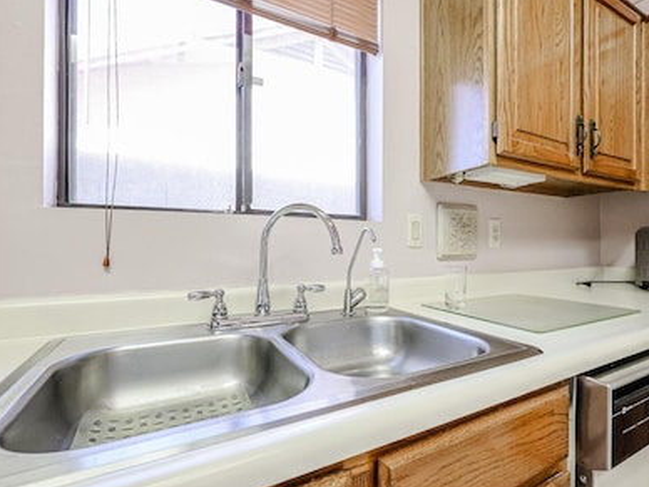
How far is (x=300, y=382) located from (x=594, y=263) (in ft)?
6.09

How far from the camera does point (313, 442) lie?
16.0 inches

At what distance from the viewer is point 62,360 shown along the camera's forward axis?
0.69 meters

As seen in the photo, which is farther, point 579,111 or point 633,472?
point 579,111

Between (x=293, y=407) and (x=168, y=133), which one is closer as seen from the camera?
(x=293, y=407)

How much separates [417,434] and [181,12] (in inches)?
49.2

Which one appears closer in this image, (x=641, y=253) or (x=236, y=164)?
(x=236, y=164)

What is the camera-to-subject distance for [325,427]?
42cm

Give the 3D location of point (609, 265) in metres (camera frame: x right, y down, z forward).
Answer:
(1.49, 0.11, 1.78)

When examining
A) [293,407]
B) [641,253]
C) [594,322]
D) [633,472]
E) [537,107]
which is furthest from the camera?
[641,253]

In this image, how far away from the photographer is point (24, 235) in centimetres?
85

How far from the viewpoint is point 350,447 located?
1.41ft

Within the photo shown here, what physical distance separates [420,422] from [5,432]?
50 centimetres

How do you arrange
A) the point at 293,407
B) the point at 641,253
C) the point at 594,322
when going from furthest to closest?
1. the point at 641,253
2. the point at 594,322
3. the point at 293,407

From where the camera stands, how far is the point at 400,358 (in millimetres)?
960

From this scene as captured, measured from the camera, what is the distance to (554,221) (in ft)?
5.33

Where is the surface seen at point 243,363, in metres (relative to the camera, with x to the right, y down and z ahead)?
(-0.17, 0.27, 0.83)

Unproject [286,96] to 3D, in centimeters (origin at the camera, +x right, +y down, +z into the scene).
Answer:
(-11, -48, 123)

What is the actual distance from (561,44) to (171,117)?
1210 millimetres

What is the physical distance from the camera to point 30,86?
2.81 feet

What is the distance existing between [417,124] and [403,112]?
0.06m

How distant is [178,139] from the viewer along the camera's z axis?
109cm

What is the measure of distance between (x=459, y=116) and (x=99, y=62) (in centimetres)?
99
